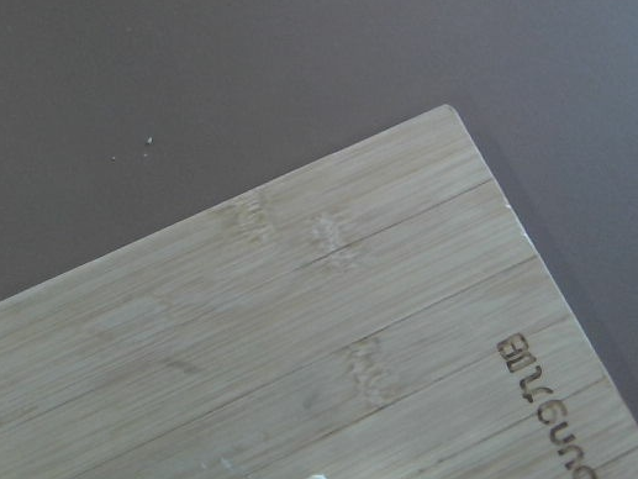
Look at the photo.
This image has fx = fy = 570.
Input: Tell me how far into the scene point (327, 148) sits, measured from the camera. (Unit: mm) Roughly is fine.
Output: 228 mm.
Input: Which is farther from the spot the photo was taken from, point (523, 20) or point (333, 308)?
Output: Point (523, 20).
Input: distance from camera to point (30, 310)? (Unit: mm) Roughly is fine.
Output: 205 mm.
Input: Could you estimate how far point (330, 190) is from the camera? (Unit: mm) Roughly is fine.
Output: 210 mm.
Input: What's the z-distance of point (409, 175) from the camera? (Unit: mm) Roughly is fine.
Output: 211 mm.
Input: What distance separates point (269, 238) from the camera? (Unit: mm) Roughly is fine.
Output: 207 mm.
